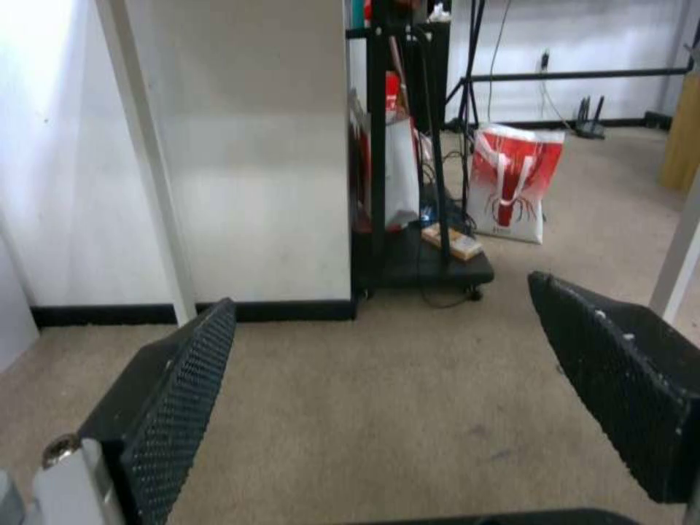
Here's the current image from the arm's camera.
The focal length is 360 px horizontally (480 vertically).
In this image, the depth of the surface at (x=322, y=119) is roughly 79.7 cm.
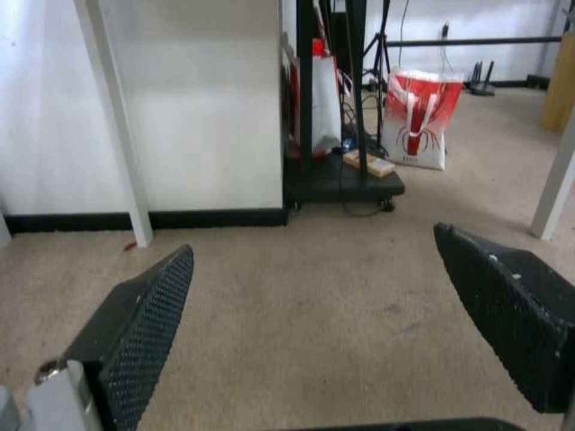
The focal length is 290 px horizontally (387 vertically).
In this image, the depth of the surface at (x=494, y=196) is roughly 107.9 cm.
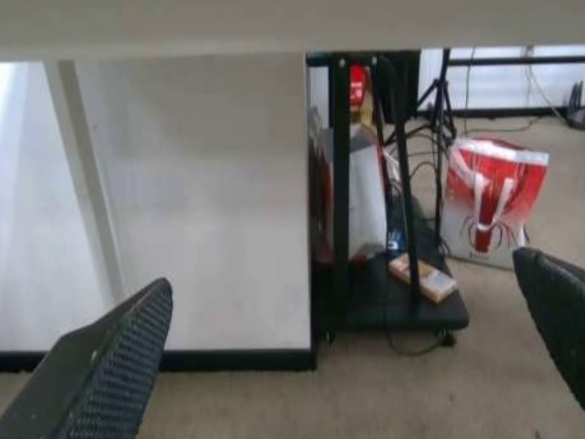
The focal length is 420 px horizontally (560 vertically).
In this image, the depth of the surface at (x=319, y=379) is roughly 99.3 cm.
